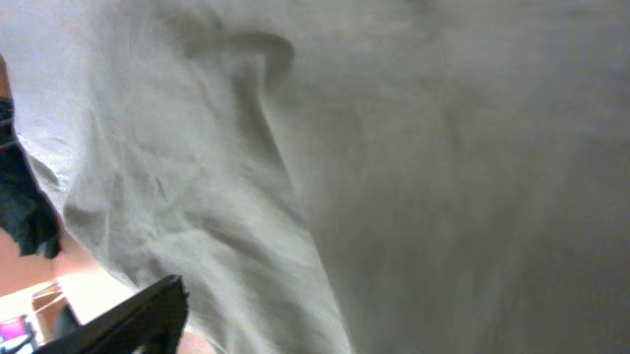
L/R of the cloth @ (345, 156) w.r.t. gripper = right
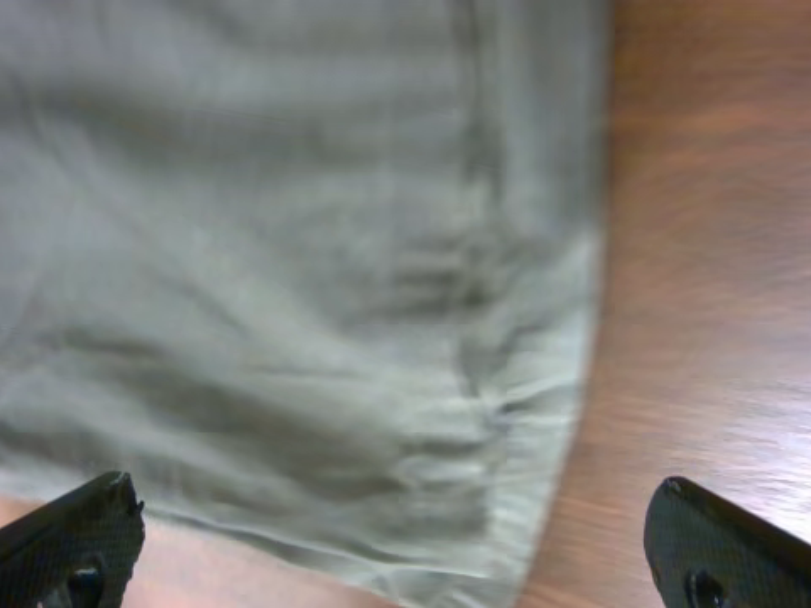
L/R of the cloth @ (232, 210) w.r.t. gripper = left
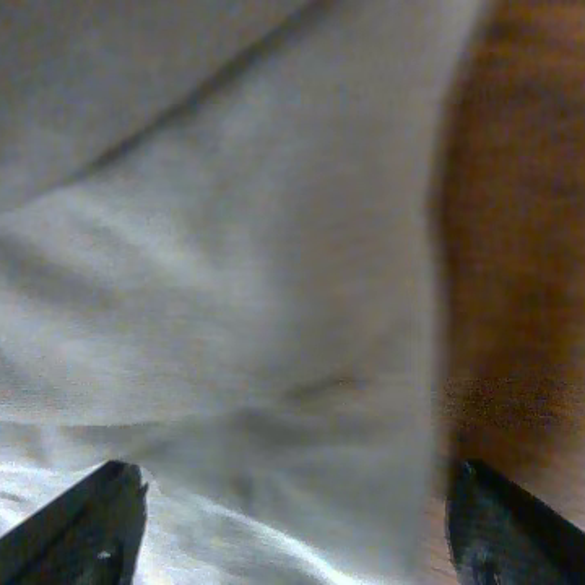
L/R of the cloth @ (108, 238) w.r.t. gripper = left
